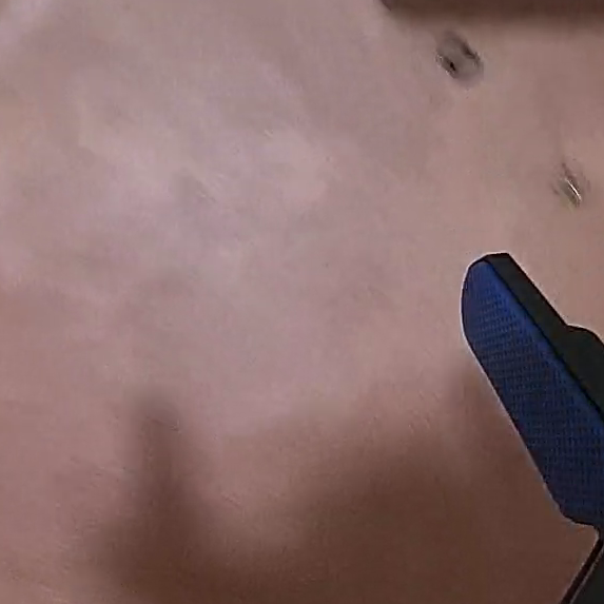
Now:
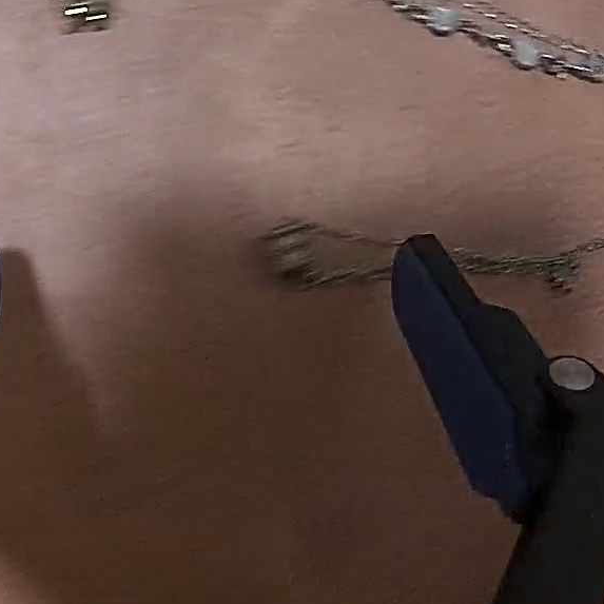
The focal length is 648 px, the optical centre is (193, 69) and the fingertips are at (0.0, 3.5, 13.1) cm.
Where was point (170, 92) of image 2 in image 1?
out of view
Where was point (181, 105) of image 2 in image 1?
out of view
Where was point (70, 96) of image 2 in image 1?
[559, 241]
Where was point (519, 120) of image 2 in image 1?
out of view
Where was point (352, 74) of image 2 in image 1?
out of view
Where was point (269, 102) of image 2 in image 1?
out of view
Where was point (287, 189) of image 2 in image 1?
out of view
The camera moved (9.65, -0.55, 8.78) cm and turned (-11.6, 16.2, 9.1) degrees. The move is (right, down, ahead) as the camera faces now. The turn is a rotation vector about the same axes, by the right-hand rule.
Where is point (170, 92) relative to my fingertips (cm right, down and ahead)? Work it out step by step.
Same point in image 1: out of view, so can't triangulate
Estimated depth ≈ 13.8 cm
Right of the camera = (x - centre x) × depth / focal length = (170 - 193) × 13.8 / 648 = -0.5 cm
Down from the camera = (y - centre y) × depth / focal length = (92 - 69) × 13.8 / 648 = 0.5 cm
Offset = (right, down, depth) - fingertips = (-0.5, 0.5, 13.8) - (0.0, 3.5, 13.1) = (-0.5, -3.0, 0.7) cm
Would the fingertips close on that exact spot? no
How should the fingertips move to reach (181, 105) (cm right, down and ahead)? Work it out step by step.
Same point in image 1: out of view, so can't triangulate
Estimated depth ≈ 13.7 cm
Right of the camera = (x - centre x) × depth / focal length = (181 - 193) × 13.7 / 648 = -0.3 cm
Down from the camera = (y - centre y) × depth / focal length = (105 - 69) × 13.7 / 648 = 0.8 cm
Offset = (right, down, depth) - fingertips = (-0.3, 0.8, 13.7) - (0.0, 3.5, 13.1) = (-0.3, -2.7, 0.6) cm
Would the fingertips close on that exact spot? no
